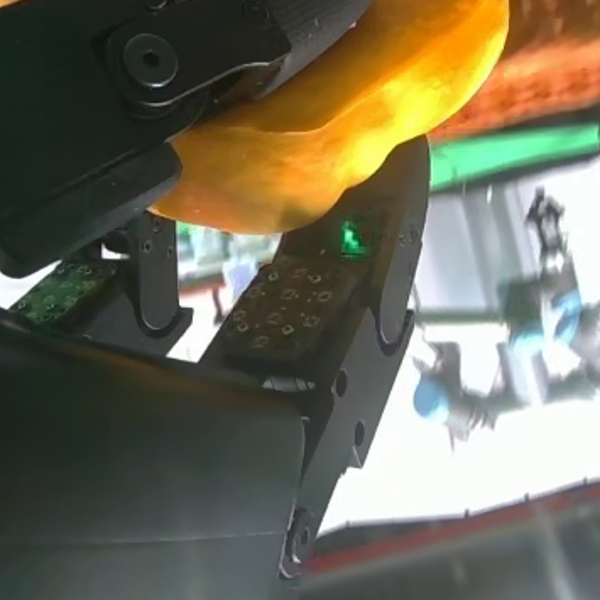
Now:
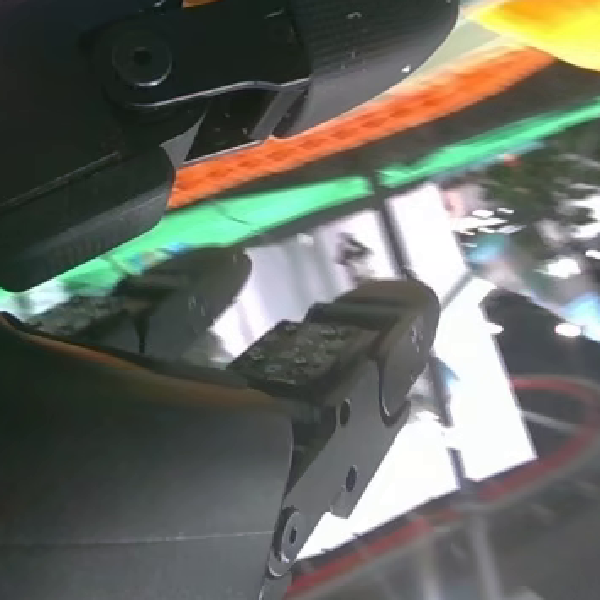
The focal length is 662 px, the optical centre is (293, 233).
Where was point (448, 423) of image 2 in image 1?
out of view
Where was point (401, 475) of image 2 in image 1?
[562, 452]
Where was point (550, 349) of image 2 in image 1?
out of view
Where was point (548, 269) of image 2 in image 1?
out of view
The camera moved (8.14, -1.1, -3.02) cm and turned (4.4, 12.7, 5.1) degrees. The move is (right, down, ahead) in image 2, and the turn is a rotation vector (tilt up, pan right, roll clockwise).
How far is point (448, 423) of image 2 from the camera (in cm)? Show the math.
In image 1: out of view, so can't triangulate
Depth ≈ 95.0 cm
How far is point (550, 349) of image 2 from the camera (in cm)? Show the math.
In image 1: out of view, so can't triangulate
Depth ≈ 563.2 cm
